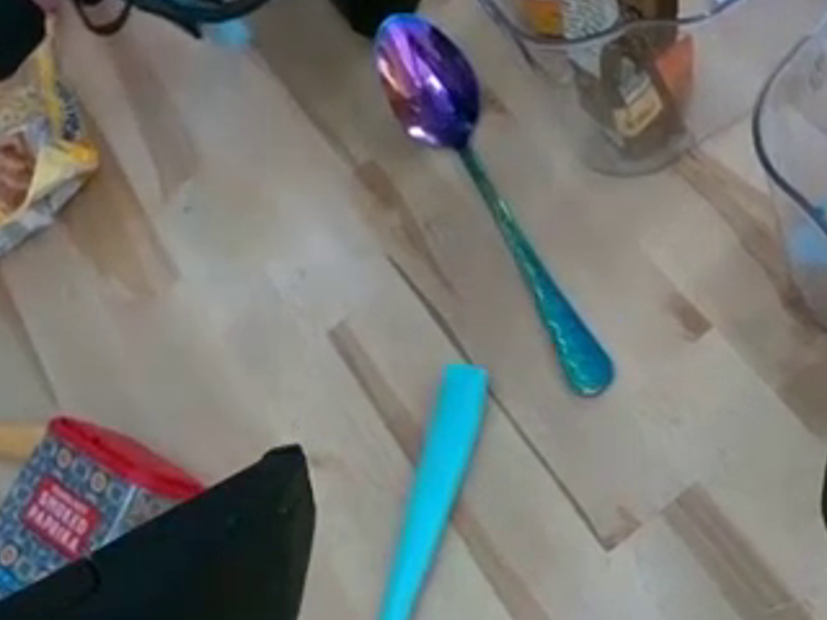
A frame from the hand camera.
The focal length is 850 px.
> Where does the teal-handled spoon seen at (x=430, y=83) lie vertically with respect to the gripper's line of approach, according to the wrist camera?
Up by 1.3 inches.
> Sideways, where's the teal-handled spoon seen at (x=430, y=83) compared to the fingertips?
Left by 1.9 inches.
> From the tips of the fingers, how far forward along the approach axis is the teal-handled spoon seen at (x=430, y=83)?
12.0 inches.
